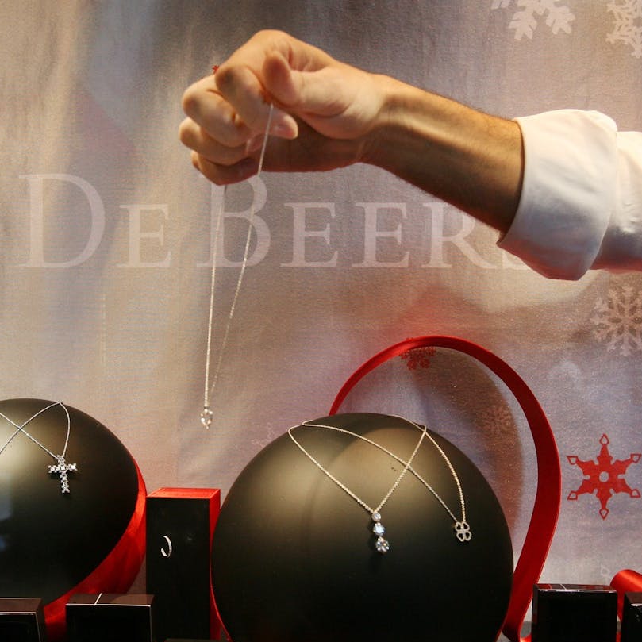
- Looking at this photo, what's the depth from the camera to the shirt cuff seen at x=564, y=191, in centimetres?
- 71.5cm
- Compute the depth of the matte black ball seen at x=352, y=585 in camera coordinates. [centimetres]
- 64.2cm
